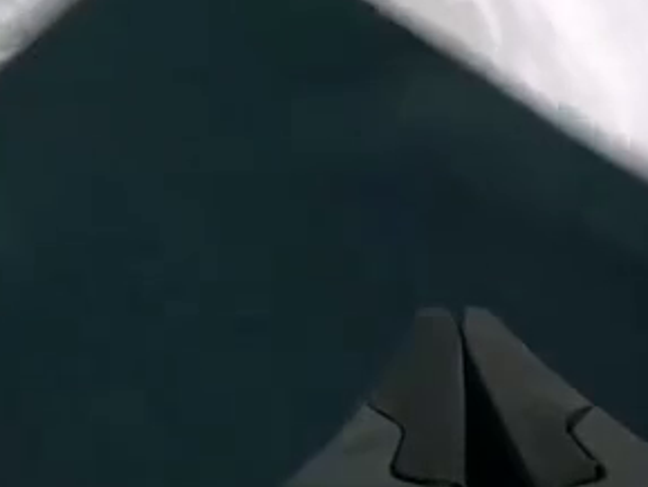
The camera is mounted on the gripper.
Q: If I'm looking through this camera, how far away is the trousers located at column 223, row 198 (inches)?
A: 11.1 in
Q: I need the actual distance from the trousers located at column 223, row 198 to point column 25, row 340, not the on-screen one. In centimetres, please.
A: 8.7 cm
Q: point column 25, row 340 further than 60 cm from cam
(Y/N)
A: N
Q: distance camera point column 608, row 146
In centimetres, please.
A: 26.0 cm
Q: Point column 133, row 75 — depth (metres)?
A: 0.328 m
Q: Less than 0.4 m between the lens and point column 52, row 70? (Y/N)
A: Y
